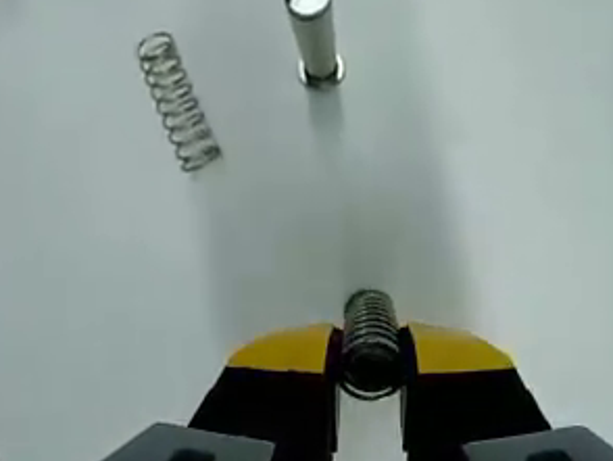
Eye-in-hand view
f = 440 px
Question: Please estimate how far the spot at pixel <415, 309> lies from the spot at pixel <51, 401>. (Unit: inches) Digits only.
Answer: 6.1

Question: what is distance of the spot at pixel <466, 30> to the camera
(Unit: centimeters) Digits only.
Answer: 14.0

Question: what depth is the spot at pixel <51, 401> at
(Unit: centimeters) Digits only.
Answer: 15.8

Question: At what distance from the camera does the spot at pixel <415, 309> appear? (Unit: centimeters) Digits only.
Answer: 14.2

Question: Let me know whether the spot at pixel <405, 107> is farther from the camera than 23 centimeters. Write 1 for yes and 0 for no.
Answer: 0

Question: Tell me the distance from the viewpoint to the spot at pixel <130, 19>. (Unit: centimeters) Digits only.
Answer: 15.4

